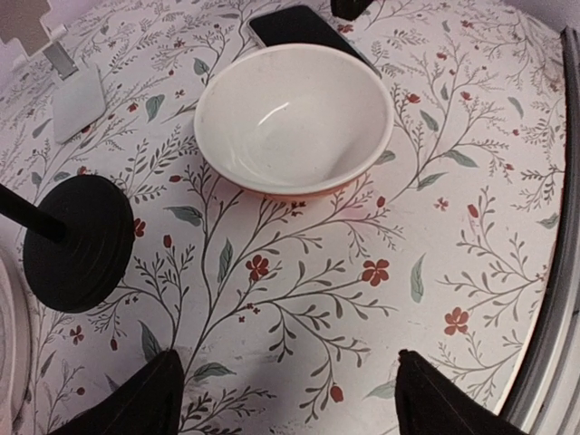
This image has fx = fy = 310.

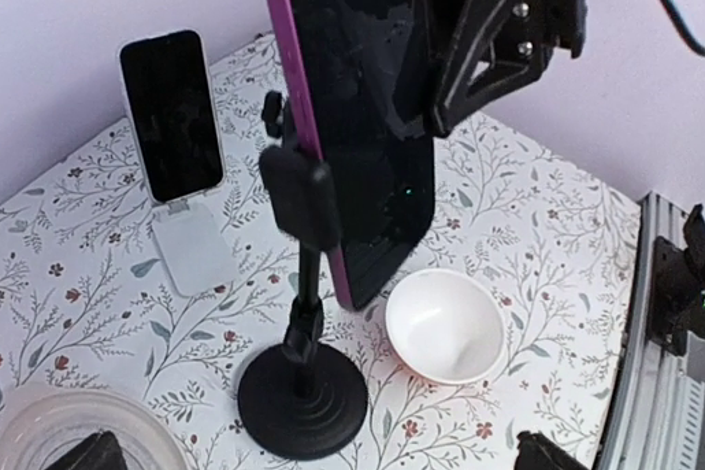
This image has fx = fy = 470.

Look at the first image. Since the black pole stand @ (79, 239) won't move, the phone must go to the left in the image to meet it.
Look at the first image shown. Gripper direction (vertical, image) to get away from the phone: down.
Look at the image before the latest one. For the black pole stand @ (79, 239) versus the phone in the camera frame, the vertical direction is down.
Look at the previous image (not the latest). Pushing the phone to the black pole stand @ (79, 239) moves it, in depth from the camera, closer
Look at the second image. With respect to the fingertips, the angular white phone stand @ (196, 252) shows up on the left side of the frame.
